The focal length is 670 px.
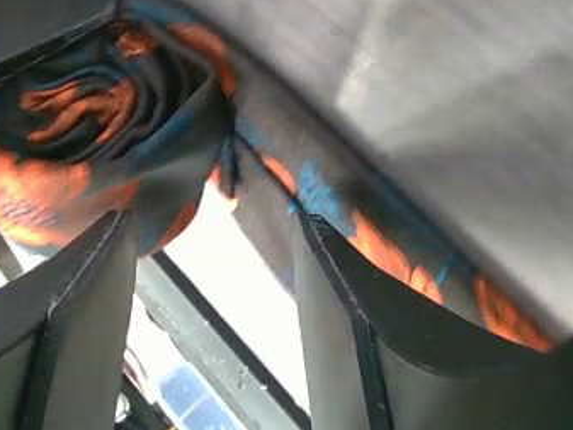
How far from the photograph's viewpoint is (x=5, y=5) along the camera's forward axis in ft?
0.495

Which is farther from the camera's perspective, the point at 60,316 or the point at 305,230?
the point at 305,230

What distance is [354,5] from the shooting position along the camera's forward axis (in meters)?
0.113

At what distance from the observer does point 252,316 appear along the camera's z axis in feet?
0.940

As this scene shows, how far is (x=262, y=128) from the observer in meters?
0.161

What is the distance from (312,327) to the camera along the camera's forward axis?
0.116m

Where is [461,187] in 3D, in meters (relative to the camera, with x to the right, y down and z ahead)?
(0.031, -0.005, 0.124)

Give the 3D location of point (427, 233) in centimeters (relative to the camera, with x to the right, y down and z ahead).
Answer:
(2.8, 0.3, 13.9)

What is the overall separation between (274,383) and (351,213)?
0.204 metres

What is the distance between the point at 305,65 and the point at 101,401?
0.246ft

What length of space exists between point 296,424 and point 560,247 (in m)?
0.255

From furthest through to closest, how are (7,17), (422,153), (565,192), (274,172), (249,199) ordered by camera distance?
(249,199) → (274,172) → (7,17) → (422,153) → (565,192)

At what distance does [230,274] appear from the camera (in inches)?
10.78

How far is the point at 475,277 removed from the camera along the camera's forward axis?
13.6 centimetres

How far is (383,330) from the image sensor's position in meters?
0.083

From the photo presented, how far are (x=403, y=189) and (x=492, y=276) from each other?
0.024m

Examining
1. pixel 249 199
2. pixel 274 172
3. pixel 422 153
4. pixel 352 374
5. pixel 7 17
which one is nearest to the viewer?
pixel 352 374

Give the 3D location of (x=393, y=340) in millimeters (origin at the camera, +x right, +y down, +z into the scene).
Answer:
(12, 14, 78)

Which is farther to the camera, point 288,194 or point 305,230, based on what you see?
point 288,194

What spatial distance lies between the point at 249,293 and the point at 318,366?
0.535 feet

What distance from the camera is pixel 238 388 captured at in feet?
1.286

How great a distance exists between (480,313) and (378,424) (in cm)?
7.3

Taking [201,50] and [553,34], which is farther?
[201,50]
